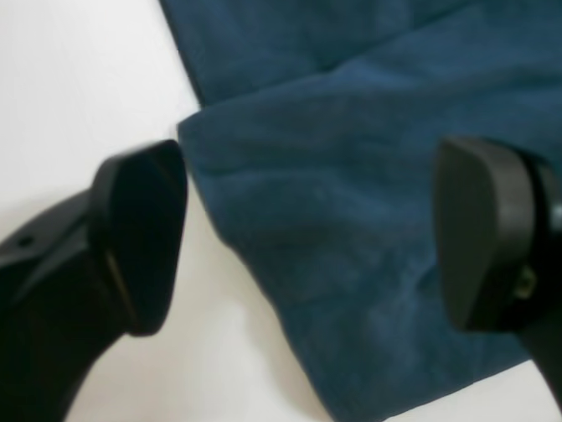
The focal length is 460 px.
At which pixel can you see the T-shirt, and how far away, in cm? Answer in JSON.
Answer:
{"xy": [446, 57], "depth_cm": 15.5}

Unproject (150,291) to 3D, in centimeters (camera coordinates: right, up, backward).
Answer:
(-2.5, -1.6, -9.3)

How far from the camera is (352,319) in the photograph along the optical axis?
0.600 ft

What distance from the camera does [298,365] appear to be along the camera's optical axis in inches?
7.83

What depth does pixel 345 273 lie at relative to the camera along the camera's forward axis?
0.588ft

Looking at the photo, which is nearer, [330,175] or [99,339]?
[99,339]

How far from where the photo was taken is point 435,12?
152mm

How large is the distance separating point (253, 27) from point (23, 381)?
0.136 m

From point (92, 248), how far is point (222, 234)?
0.365 ft

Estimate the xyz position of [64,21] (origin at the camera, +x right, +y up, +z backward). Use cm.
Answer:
(-8.5, 7.6, -18.6)

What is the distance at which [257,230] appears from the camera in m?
0.184

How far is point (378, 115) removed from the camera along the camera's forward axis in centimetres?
16.3

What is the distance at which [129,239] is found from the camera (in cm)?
8.6

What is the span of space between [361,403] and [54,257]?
15.2 centimetres

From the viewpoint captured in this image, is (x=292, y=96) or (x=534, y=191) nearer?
(x=534, y=191)

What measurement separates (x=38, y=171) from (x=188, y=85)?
8.3 cm

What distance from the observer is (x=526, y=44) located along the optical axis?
149 mm
